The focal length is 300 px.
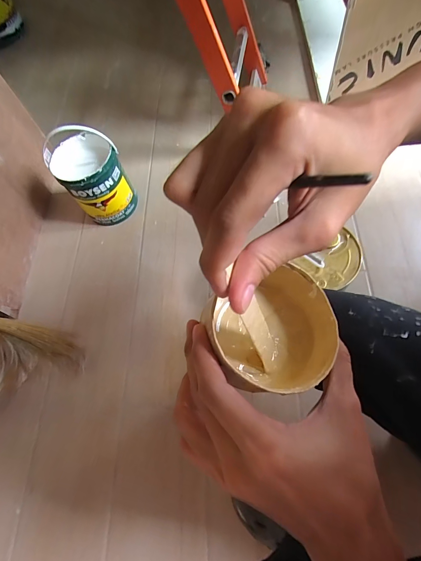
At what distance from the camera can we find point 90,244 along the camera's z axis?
2.948 ft

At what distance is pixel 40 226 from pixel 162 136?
20.86 inches

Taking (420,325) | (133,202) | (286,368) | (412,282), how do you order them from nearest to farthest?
(286,368), (420,325), (412,282), (133,202)

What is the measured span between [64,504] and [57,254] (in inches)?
25.56

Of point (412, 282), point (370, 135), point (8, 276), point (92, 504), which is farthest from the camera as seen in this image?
point (8, 276)

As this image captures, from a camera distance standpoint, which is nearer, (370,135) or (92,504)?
(370,135)

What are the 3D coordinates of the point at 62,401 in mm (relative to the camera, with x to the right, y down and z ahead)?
(-343, 280, 704)

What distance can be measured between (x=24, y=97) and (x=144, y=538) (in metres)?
1.566

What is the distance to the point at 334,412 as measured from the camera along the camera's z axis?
17.8 centimetres

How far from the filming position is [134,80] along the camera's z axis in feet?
4.041

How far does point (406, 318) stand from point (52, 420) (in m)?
0.729

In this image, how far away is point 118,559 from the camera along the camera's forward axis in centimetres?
56.6

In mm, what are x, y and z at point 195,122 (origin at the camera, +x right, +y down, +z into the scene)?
(-56, -591, 1136)

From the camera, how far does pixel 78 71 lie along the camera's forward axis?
121.3cm

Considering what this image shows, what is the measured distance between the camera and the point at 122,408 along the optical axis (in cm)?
69.3

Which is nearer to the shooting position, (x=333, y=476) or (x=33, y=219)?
(x=333, y=476)

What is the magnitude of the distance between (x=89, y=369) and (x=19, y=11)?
187.2 cm

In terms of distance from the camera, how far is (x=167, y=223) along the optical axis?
84.9 cm

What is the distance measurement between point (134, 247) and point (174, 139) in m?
0.510

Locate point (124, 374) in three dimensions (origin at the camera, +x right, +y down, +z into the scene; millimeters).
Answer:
(-204, 223, 718)

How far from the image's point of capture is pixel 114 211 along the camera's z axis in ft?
2.861

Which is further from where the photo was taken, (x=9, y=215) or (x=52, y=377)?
(x=9, y=215)

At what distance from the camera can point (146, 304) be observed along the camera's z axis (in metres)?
0.714
